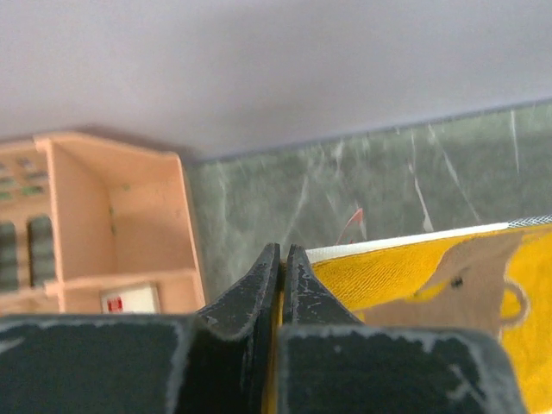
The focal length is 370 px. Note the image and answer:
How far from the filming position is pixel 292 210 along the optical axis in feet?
0.994

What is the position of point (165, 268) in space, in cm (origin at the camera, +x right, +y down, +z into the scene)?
(-8.2, 4.6, 28.3)

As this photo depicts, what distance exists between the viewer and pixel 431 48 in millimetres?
238

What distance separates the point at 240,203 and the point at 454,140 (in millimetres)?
204

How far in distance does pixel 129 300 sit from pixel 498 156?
0.328 metres

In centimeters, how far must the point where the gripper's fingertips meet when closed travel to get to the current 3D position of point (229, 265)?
14.7

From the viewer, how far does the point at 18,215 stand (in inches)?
11.21

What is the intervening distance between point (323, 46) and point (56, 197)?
169mm

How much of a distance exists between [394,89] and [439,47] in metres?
0.046

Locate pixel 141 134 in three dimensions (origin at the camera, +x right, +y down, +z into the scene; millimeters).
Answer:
(-92, -51, 265)

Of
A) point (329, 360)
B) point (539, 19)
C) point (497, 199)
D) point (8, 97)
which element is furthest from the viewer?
point (497, 199)

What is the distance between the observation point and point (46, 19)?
0.531 ft

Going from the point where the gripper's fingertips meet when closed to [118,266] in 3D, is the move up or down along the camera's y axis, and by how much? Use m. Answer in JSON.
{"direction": "down", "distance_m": 0.025}

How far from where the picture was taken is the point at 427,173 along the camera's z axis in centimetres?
32.0

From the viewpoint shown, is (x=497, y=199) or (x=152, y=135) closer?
(x=152, y=135)

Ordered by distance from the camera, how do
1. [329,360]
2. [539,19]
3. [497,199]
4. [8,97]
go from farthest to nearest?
[497,199] → [539,19] → [8,97] → [329,360]

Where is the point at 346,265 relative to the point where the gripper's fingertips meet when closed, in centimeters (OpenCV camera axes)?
(2.6, 0.7, 1.3)

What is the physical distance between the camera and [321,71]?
23.8 cm

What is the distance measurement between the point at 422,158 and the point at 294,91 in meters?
0.141

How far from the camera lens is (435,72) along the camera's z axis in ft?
0.875

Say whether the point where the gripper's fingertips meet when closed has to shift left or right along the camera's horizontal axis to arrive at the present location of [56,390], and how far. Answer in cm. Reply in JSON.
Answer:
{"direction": "left", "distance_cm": 2.3}

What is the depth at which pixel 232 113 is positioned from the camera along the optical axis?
0.264 m

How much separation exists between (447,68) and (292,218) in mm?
162

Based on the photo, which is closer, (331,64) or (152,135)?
(331,64)

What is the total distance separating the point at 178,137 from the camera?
279 millimetres

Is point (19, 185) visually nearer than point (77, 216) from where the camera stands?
No

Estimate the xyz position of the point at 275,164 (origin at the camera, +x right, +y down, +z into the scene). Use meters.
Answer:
(0.000, -0.036, 0.313)
